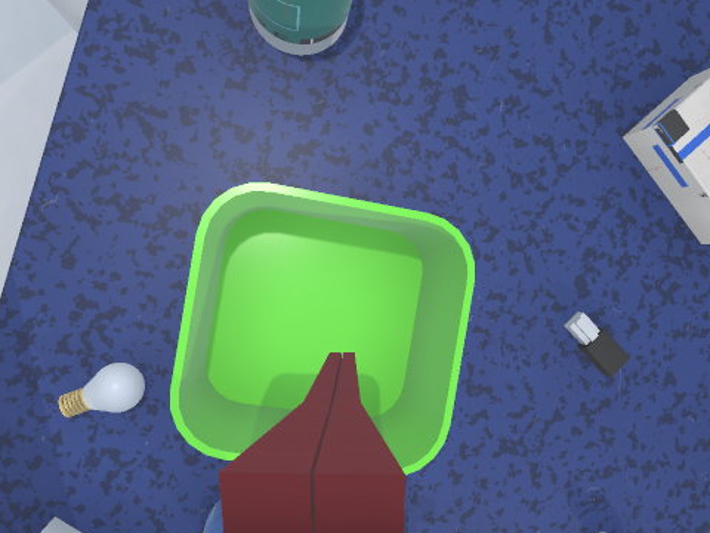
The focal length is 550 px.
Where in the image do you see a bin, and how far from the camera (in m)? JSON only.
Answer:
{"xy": [317, 310], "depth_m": 0.295}

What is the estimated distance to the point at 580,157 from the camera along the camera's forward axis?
1.042 feet

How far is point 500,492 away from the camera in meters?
0.31

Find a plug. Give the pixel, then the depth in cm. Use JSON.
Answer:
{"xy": [596, 345], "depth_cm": 30.7}

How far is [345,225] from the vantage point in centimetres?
29.7

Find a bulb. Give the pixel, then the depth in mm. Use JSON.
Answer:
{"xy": [105, 391], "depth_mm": 262}

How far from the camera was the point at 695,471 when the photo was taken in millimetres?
329

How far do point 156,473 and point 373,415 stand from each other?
0.390 ft

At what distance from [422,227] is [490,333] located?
0.10 m

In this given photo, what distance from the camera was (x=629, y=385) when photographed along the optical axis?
323 mm

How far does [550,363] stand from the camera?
316 millimetres

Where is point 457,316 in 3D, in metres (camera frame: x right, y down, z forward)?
(0.044, 0.021, 0.232)

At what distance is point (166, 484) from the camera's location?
28.9cm

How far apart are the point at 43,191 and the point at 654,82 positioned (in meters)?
0.34

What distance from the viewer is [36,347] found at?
0.28 metres

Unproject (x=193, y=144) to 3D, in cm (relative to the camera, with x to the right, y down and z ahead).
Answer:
(-8.5, -6.4, 29.0)
